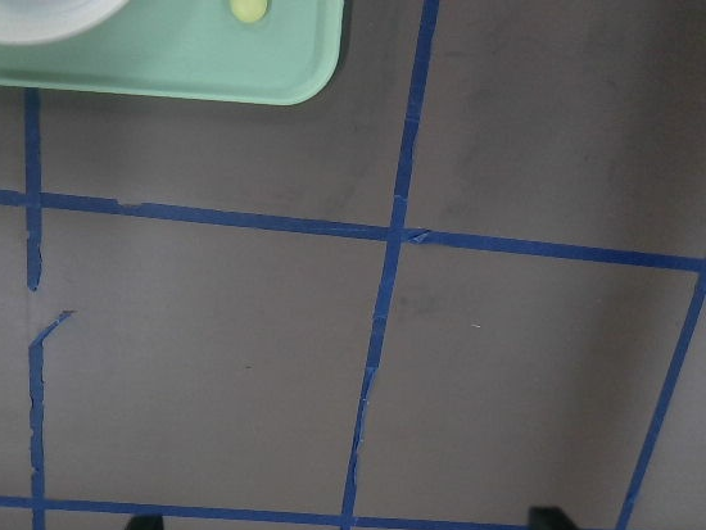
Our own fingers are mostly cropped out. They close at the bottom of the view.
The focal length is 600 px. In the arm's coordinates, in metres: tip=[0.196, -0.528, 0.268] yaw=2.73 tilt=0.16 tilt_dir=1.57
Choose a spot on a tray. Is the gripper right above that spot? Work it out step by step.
Tray: pixel (162, 48)
Going straight down, the gripper lands at: (292, 297)
Offset right in the picture ≈ -0.077 m
Offset up in the picture ≈ 0.163 m
Picture right, in the arm's axes = (cos(yaw), sin(yaw)) = (cos(2.73), sin(2.73)) = (-0.916, 0.400)
Picture up, in the arm's axes = (-sin(yaw), cos(yaw)) = (-0.400, -0.916)
Move = offset right × picture right + offset up × picture up = -0.077 × (-0.916, 0.400) + 0.163 × (-0.400, -0.916) = (0.005, -0.180) m
New position = tip + move = (0.196, -0.528) + (0.005, -0.180) = (0.201, -0.708) m
Length of the move = √(0.005² + (-0.180)²) = 0.180 m
Lined up (within 0.02 m)? 0.180 ≥ 0.02, so no
